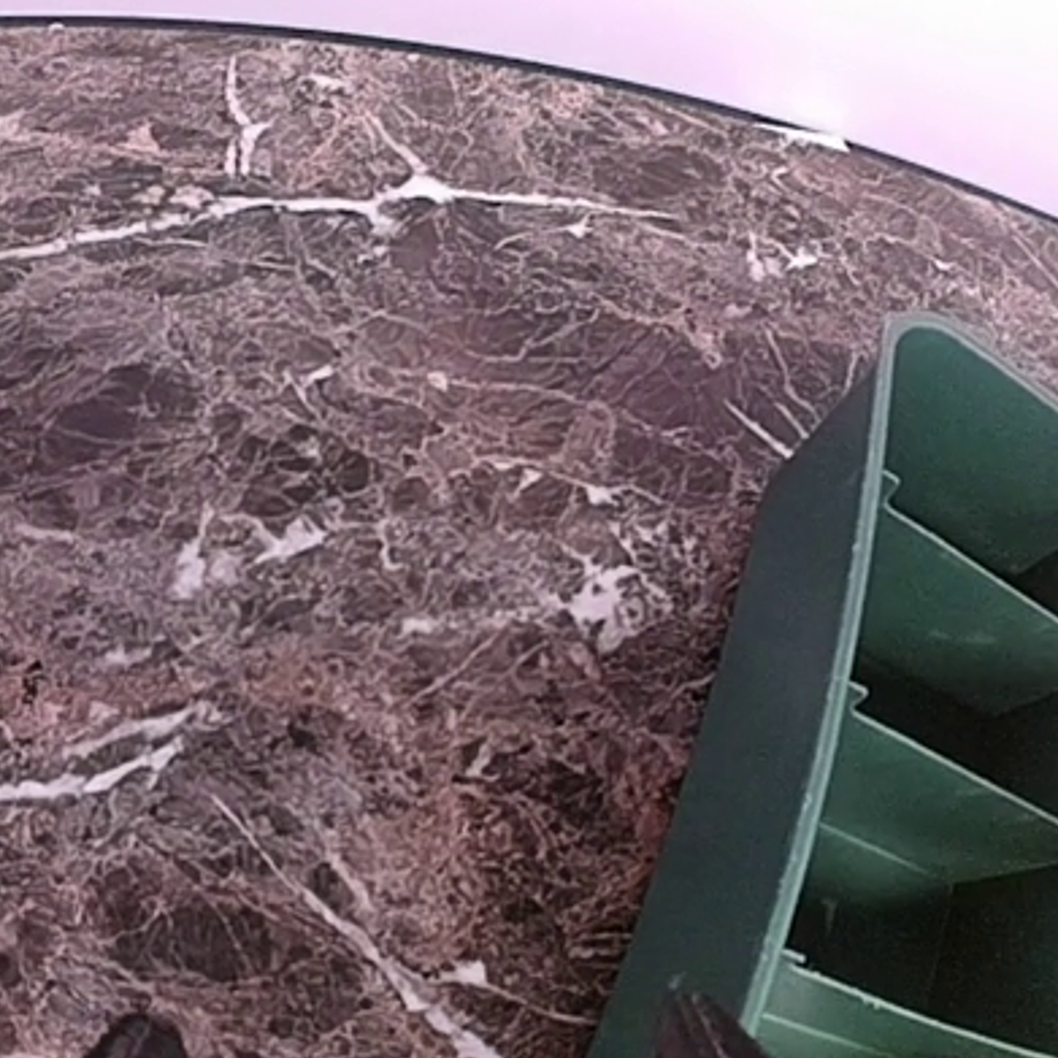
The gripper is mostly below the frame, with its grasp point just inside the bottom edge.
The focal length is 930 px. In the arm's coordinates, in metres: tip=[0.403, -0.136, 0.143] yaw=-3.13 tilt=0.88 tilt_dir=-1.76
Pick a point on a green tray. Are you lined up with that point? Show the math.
Green tray: at (997, 713)
Going straight down, the gripper lands at: (293, 1005)
Offset right in the image ≈ 0.225 m
Offset up in the image ≈ 0.071 m
Image right, in the arm's axes = (cos(yaw), sin(yaw)) = (cos(-3.13), sin(-3.13)) = (-1.000, -0.012)
Image up, in the arm's axes = (-sin(yaw), cos(yaw)) = (0.012, -1.000)
Move = offset right × image right + offset up × image up = 0.225 × (-1.000, -0.012) + 0.071 × (0.012, -1.000) = (-0.224, -0.074) m
Target = tip + move = (0.403, -0.136) + (-0.224, -0.074) = (0.179, -0.210) m
Distance to move = √((-0.224)² + (-0.074)²) = 0.236 m
Lined up (within 0.02 m)? 0.236 ≥ 0.02, so no
